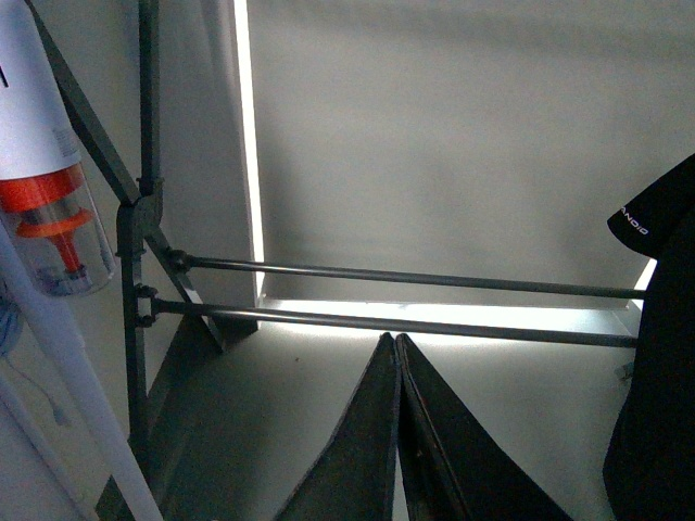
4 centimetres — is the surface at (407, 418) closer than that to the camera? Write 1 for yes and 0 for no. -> 0
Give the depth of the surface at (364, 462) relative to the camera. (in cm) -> ~6.3 centimetres.
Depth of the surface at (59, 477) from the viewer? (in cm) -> ~84.5 centimetres.
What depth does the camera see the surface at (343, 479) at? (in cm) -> ~6.0 centimetres.
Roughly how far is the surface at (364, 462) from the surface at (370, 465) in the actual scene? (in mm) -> ~1 millimetre.
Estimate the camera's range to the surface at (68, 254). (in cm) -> ~52.4 centimetres.
